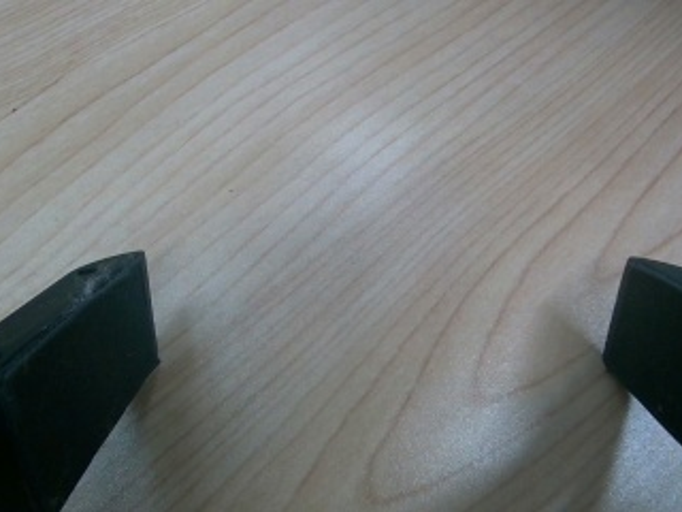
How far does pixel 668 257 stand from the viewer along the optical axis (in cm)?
10.6

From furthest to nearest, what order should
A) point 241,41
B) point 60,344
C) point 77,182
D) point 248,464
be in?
point 241,41 → point 77,182 → point 248,464 → point 60,344

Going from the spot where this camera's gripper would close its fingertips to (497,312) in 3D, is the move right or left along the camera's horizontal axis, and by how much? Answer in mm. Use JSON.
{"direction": "right", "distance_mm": 25}

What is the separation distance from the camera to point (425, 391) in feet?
0.305

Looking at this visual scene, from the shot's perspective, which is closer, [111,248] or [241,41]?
[111,248]

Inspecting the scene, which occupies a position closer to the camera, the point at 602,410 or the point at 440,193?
the point at 602,410

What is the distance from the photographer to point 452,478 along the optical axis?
0.086 m

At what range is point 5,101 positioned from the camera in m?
0.123

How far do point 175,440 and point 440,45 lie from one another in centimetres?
12.3

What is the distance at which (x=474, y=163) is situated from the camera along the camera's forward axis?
117 millimetres

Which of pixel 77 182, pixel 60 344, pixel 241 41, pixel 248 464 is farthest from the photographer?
pixel 241 41

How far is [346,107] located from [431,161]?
27 mm

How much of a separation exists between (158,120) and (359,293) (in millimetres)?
71

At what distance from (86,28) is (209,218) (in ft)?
0.257

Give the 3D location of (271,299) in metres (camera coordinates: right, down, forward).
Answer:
(-0.015, 0.010, 0.101)

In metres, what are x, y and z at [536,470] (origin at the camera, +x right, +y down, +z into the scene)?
(0.037, 0.040, 0.087)

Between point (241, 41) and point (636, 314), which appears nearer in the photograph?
point (636, 314)

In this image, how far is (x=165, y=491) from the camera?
85mm

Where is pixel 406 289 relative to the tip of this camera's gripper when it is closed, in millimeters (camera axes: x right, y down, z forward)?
(6, 0, -11)

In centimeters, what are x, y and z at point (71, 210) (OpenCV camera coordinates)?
(-6.4, -1.1, 10.9)

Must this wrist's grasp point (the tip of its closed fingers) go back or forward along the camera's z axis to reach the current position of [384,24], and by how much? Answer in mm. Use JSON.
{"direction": "forward", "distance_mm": 24}

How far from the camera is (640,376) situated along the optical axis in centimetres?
7.8

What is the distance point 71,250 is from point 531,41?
0.447ft

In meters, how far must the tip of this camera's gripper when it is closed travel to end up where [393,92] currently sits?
0.054

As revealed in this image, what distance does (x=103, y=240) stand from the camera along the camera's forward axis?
0.106 m

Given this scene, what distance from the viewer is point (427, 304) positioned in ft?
0.331

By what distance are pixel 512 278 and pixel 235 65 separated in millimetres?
94
